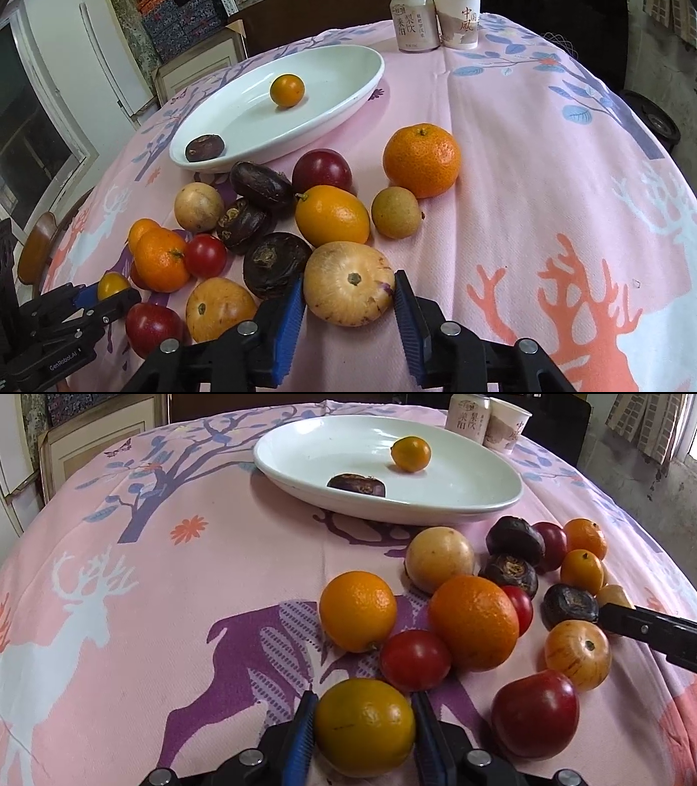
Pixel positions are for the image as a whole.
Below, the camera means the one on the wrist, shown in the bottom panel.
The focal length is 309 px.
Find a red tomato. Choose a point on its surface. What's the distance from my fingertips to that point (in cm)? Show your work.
Where the fingertips would meet: at (362, 705), depth ≈ 13.1 cm
Red tomato: at (414, 660), depth ≈ 12.6 cm
Forward = object depth − fingertip depth = 12.6 − 13.1 = -0.5 cm
Right of the fingertips ≈ 2.2 cm
Down from the fingertips ≈ -2.0 cm
Total distance = √(forward² + right² + down²) = √((-0.5)² + 2.2² + (-2.0)²) = 3.0 cm
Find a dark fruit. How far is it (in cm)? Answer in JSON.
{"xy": [357, 485], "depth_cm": 19.6}
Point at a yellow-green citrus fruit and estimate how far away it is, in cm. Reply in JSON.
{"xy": [364, 728], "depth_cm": 9.5}
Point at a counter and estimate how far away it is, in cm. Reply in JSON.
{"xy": [143, 645], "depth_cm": 13.8}
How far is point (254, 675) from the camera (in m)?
0.137
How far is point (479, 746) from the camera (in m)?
0.125
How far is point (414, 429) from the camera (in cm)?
33.3
